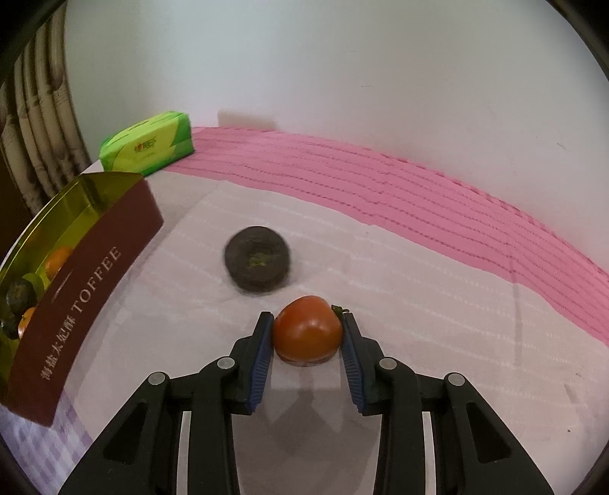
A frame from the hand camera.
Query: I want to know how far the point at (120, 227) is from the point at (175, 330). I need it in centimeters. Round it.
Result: 9 cm.
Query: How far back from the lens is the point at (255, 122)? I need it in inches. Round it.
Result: 13 in.
